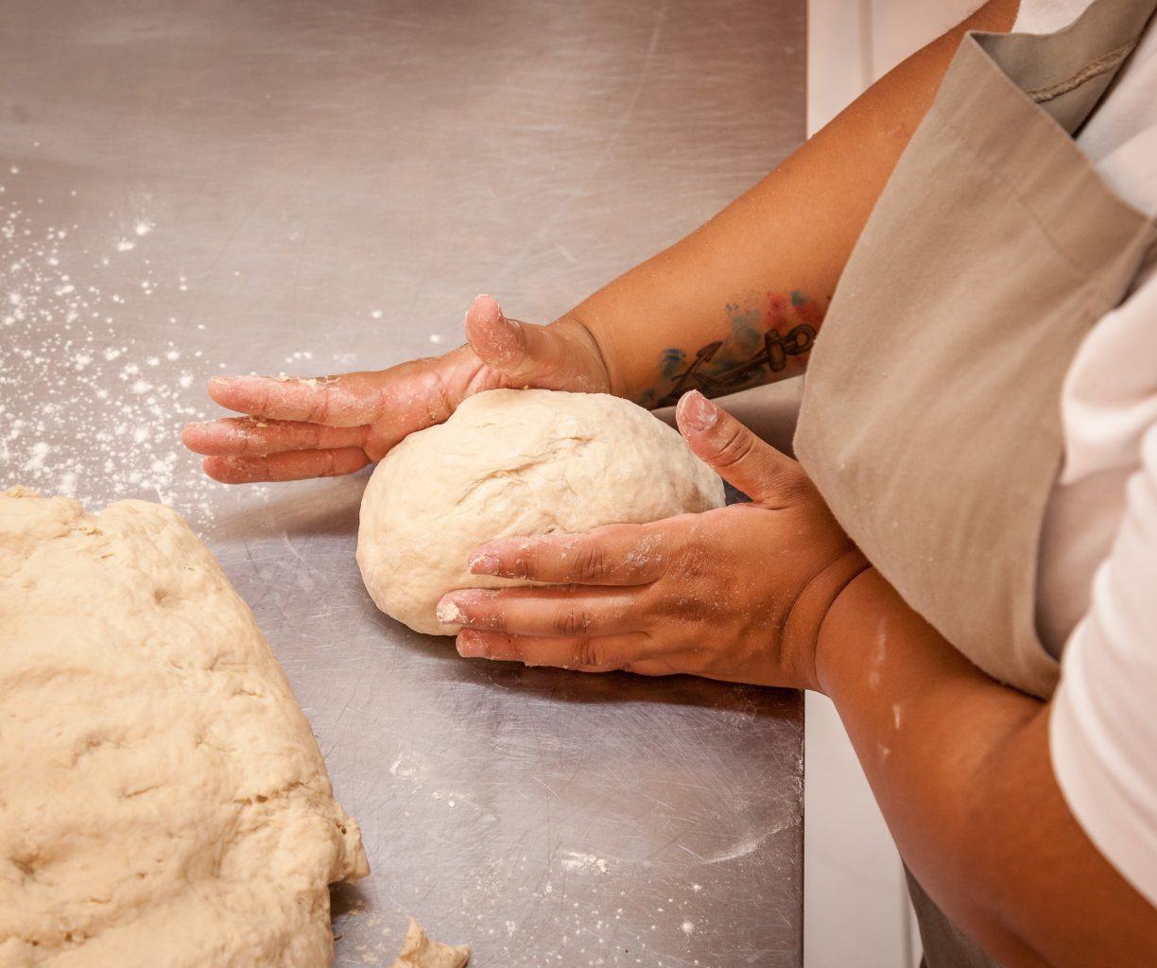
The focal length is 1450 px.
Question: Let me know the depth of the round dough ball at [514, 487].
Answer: It's roughly 606 mm from the lens.

